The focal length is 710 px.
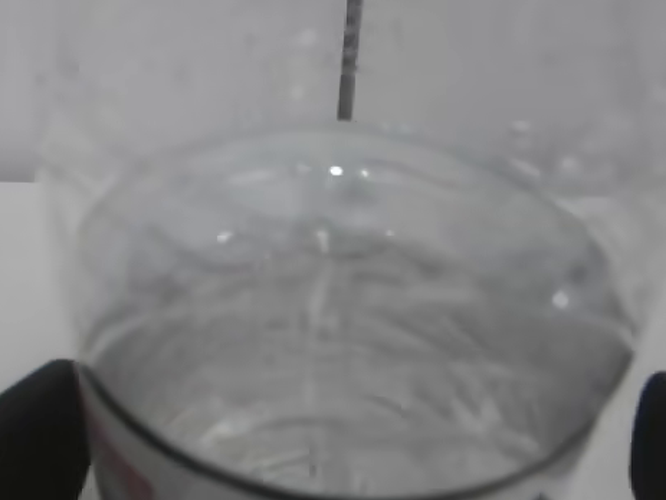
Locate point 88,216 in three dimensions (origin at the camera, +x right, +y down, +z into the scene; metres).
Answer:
(-0.104, -0.015, 0.307)

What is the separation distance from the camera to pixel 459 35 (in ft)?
1.094

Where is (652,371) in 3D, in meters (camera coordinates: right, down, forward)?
(0.115, 0.044, 0.255)

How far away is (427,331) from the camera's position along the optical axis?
269 mm

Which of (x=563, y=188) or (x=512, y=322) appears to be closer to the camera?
(x=512, y=322)

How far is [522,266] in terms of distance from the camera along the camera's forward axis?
30.5 centimetres

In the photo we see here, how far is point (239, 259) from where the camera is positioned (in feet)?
0.965

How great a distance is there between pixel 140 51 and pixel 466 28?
152 mm

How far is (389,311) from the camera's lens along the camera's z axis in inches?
10.92

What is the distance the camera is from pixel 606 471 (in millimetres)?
218

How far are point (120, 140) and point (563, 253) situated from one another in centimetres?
21.2

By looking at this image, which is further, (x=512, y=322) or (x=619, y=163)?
(x=619, y=163)

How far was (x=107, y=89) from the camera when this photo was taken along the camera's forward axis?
326 millimetres

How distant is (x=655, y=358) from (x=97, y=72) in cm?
26.2

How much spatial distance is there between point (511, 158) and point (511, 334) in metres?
0.132

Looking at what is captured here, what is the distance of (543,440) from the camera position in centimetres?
23.1

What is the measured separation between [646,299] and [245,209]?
177 millimetres

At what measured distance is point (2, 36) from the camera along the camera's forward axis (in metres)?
0.304

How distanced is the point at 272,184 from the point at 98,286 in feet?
0.342

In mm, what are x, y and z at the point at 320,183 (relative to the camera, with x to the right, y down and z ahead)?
(-6, -33, 347)
